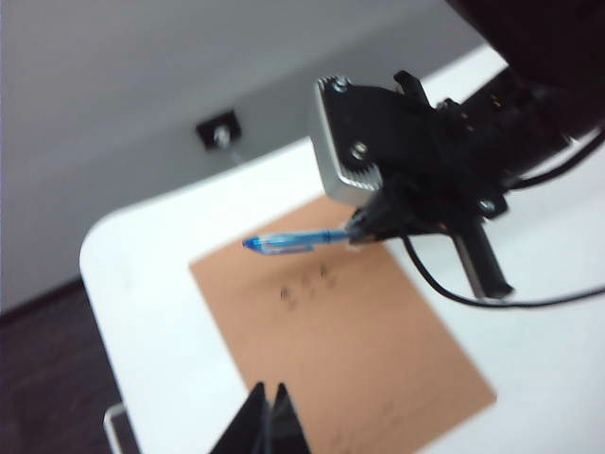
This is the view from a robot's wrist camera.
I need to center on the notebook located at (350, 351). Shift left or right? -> Right
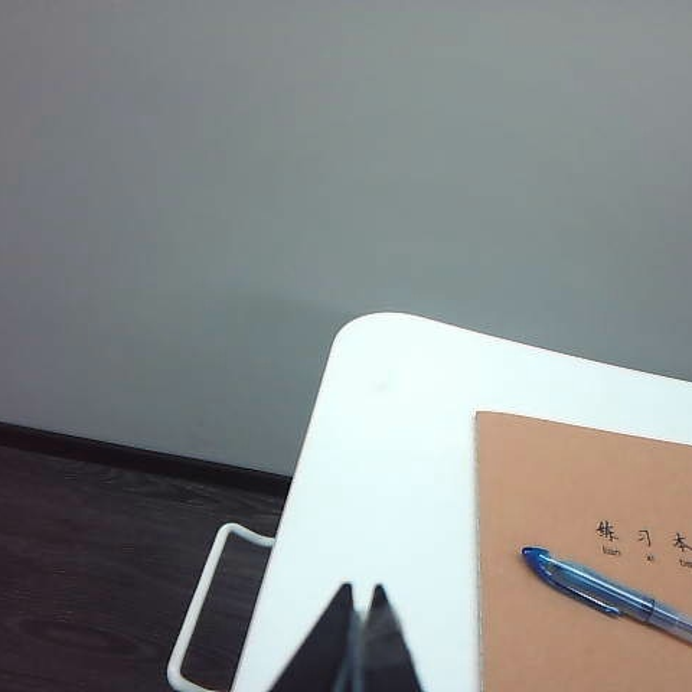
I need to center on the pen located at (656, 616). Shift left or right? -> Right
